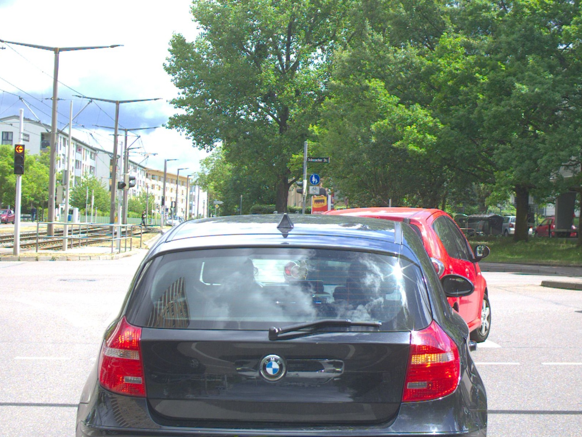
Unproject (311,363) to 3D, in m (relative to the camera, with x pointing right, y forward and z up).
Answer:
(0.08, 4.60, -0.53)

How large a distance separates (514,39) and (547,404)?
122ft

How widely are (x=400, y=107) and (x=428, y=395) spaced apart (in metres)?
40.5

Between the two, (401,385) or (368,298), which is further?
(368,298)

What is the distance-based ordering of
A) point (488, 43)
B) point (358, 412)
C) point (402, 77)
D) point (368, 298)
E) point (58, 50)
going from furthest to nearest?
point (58, 50), point (402, 77), point (488, 43), point (368, 298), point (358, 412)

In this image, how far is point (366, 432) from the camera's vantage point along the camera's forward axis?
4627 millimetres

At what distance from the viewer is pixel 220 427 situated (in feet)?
15.5

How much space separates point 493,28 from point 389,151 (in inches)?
250

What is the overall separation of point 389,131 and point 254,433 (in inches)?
1671

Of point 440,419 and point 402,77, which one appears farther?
point 402,77

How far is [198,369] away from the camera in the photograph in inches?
184

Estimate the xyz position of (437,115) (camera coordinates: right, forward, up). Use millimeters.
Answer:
(5293, 44968, 3688)

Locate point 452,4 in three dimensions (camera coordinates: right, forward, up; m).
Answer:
(6.33, 48.90, 8.31)

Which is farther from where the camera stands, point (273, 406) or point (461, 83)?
point (461, 83)

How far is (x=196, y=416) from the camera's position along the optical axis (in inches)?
185

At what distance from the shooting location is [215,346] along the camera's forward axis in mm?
4765

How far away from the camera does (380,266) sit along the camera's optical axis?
493 centimetres

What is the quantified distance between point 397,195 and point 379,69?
5.54m

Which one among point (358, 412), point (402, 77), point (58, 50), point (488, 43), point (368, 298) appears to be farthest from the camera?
point (58, 50)

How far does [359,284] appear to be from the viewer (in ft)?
20.0

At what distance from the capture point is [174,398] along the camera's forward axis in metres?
4.69

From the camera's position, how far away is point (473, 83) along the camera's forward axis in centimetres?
4592

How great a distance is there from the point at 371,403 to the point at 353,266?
579 mm
